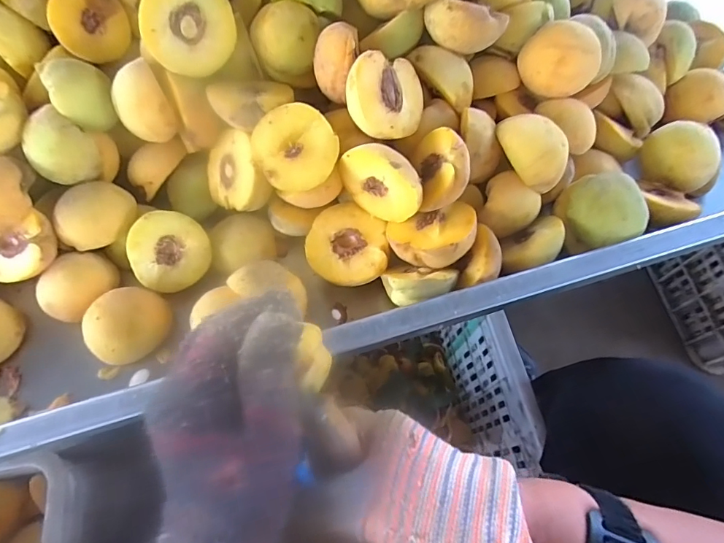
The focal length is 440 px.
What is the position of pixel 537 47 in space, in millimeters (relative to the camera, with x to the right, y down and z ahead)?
(156, -199, 394)

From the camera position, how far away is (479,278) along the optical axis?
0.360 metres

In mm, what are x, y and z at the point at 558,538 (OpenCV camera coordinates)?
(98, 133, 221)

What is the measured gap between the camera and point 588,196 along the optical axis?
38.0 centimetres

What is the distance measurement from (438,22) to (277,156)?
178 mm

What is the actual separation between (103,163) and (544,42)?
0.403m

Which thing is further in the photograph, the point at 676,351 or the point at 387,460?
the point at 676,351

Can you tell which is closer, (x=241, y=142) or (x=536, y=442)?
(x=241, y=142)

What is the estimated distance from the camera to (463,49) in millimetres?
383

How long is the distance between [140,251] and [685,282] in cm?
85.1

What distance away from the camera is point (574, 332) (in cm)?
82.6

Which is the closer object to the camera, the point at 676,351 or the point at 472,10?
the point at 472,10

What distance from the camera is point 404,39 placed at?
1.271 feet

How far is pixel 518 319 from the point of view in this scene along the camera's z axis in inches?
33.42

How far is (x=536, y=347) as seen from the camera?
0.837 metres

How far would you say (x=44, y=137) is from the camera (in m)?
0.357

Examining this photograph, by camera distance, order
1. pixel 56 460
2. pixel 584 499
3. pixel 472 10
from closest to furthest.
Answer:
1. pixel 584 499
2. pixel 472 10
3. pixel 56 460

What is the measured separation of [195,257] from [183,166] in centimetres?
9.4

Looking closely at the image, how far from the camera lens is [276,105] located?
13.89 inches

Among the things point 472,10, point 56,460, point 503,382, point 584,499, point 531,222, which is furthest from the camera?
point 503,382

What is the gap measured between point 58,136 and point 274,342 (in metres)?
0.292

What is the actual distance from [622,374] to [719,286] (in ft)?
1.574

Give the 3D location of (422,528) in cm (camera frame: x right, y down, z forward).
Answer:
(2.9, 12.3, 21.2)
